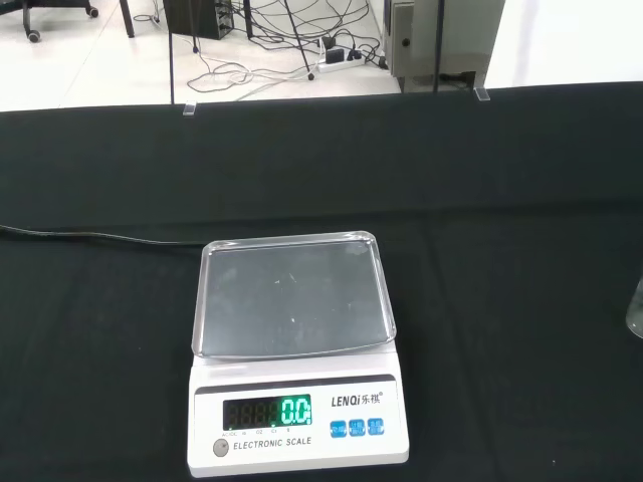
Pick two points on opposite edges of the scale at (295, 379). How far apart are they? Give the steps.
Physical size ~ 18.2 cm
Opposite edges: (194, 360), (394, 345)
Size in the image = sqrt((394 - 194)**2 + (360 - 345)**2) = 201 px
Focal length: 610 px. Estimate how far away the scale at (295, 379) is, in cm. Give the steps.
Depth = focal length * physical size / size in the image = 610 * 18.2 / 201 = 55.2 cm
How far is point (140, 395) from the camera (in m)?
0.603
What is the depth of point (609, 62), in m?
1.649
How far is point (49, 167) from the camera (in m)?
0.905
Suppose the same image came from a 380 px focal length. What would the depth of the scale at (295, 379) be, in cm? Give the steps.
Depth = focal length * physical size / size in the image = 380 * 18.2 / 201 = 34.4 cm
